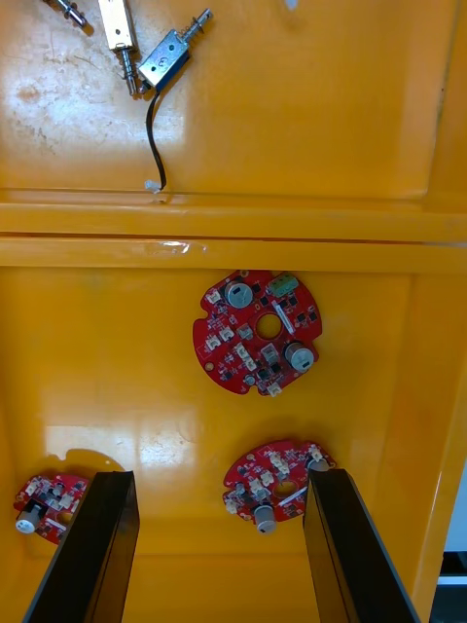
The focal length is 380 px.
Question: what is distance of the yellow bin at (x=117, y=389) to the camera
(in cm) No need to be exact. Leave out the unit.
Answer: 29

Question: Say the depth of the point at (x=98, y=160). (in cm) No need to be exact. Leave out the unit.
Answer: 24

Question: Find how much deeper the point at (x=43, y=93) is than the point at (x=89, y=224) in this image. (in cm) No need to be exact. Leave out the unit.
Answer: 4

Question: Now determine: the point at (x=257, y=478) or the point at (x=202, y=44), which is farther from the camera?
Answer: point at (x=257, y=478)

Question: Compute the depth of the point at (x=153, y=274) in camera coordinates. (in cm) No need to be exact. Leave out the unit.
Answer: 26

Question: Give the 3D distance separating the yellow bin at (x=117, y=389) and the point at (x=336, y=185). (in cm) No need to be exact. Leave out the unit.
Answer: 21

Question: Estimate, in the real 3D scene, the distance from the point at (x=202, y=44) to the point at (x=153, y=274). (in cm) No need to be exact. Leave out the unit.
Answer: 14

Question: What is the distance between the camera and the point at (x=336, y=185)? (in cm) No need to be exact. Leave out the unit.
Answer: 25

